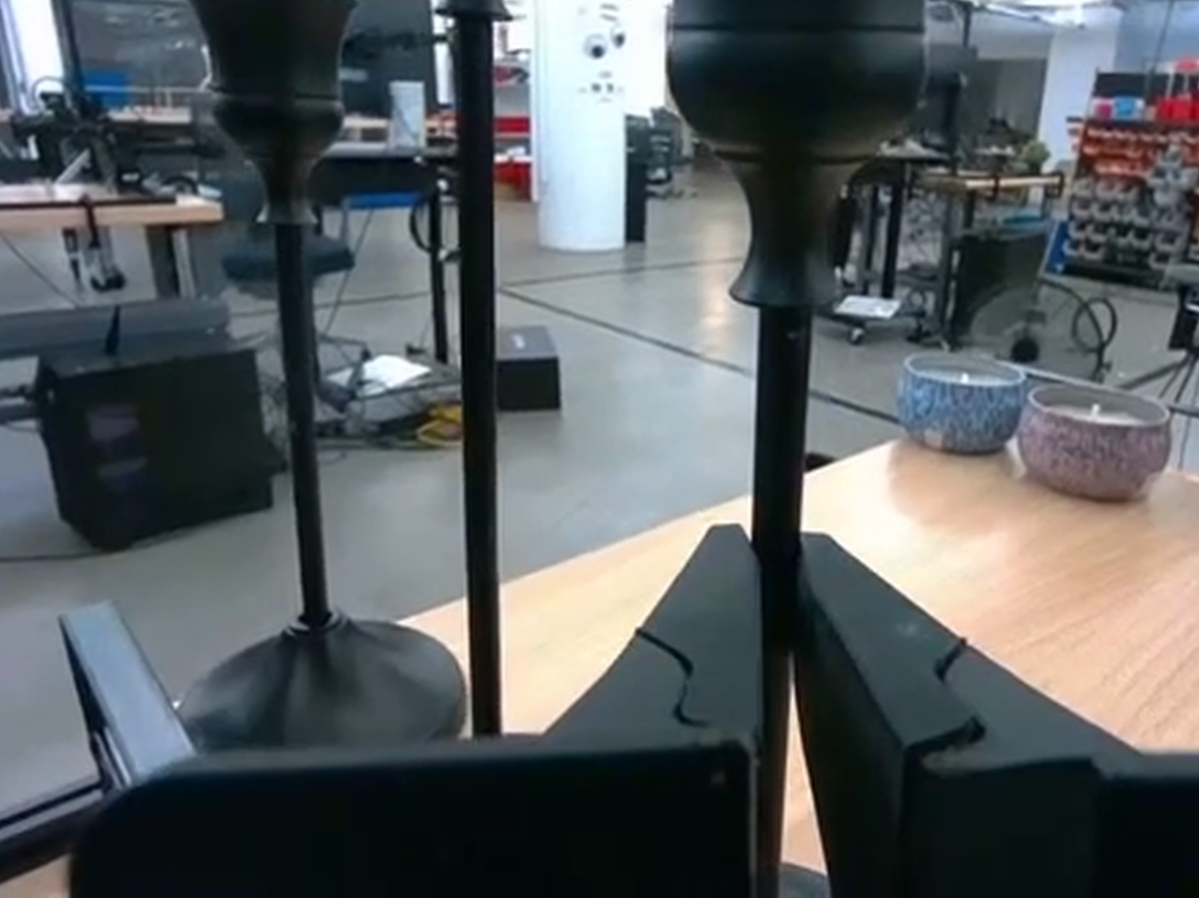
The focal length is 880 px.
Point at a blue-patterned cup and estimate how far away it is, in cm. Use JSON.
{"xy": [961, 392], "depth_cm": 40.8}
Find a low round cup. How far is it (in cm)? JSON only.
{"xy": [1094, 432], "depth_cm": 36.0}
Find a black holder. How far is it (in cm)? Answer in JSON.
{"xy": [348, 682], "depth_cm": 20.3}
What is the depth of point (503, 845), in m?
0.037
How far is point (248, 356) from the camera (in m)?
2.860
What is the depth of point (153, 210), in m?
2.949
